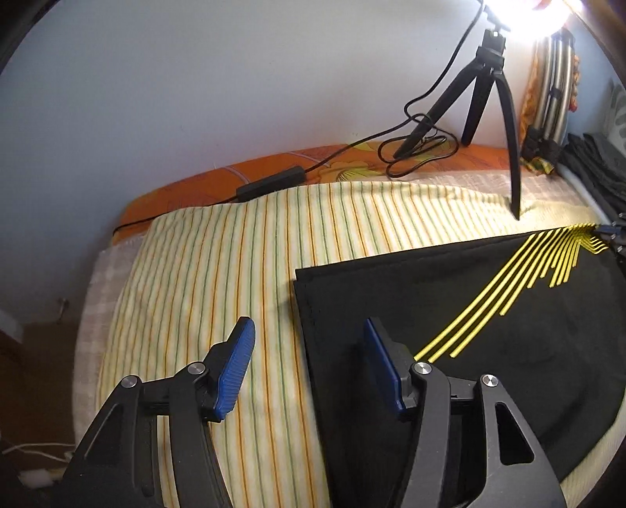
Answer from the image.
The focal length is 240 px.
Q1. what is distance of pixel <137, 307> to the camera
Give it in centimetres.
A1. 14.9 centimetres

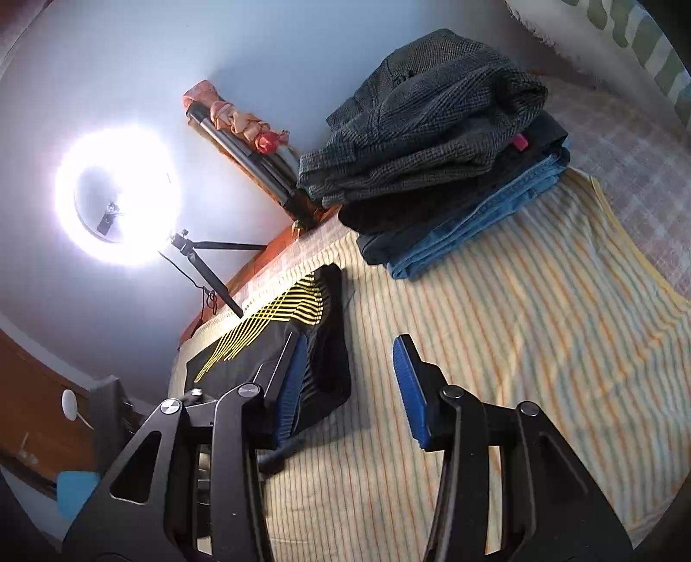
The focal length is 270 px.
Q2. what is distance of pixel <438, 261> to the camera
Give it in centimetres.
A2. 24.3 centimetres

